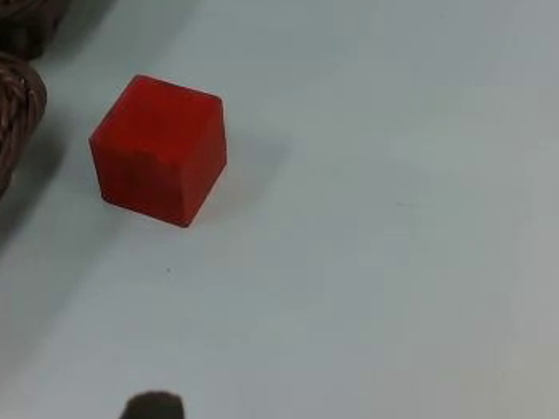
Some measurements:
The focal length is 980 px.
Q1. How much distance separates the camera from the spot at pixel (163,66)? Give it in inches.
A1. 22.1 in.

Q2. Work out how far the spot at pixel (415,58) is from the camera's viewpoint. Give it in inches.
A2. 22.2 in.

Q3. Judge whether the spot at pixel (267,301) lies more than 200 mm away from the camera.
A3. Yep.

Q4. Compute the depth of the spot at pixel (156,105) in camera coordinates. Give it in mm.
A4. 474 mm.

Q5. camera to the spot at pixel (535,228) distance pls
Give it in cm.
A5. 48.6 cm.

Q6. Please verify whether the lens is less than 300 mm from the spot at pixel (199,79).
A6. Nope.

